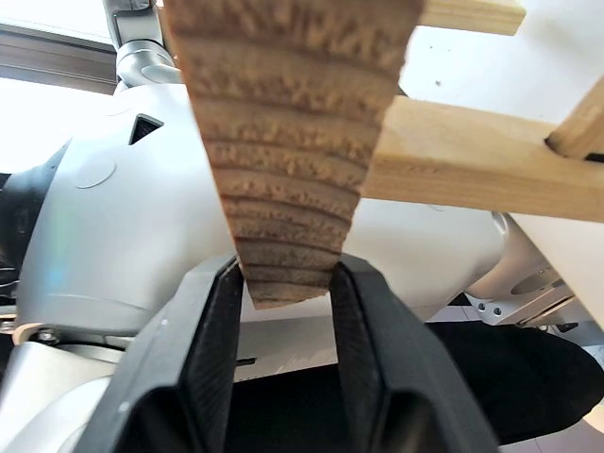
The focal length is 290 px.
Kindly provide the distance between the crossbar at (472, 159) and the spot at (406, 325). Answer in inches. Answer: 2.1 inches.
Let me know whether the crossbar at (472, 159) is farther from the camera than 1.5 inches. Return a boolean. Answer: True
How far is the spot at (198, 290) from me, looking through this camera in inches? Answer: 2.9 inches.
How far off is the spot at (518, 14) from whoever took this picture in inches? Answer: 6.9 inches.
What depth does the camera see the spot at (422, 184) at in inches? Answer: 3.3 inches.
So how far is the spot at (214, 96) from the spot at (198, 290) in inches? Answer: 1.8 inches.
